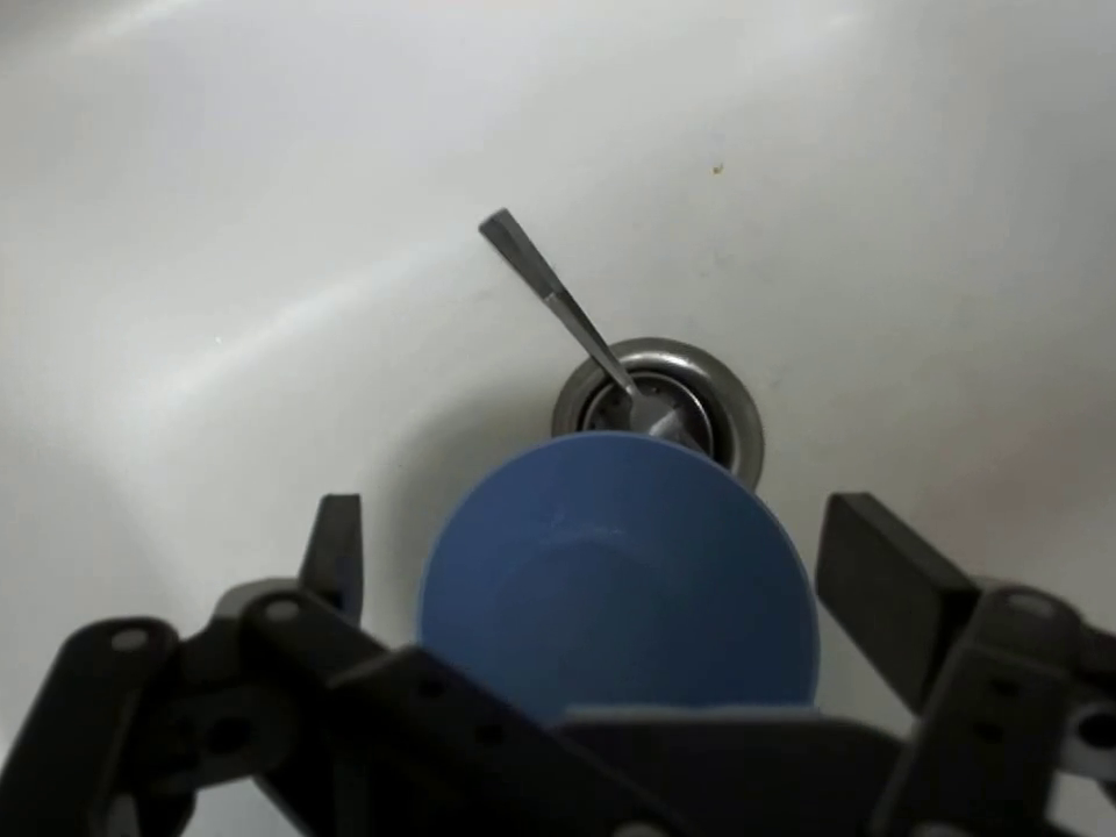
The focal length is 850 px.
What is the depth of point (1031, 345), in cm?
46.0
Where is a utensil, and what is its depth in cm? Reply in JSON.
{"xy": [549, 284], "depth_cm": 46.9}
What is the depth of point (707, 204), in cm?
48.1
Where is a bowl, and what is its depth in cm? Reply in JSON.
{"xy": [614, 570], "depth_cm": 42.8}
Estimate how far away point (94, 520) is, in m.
0.38
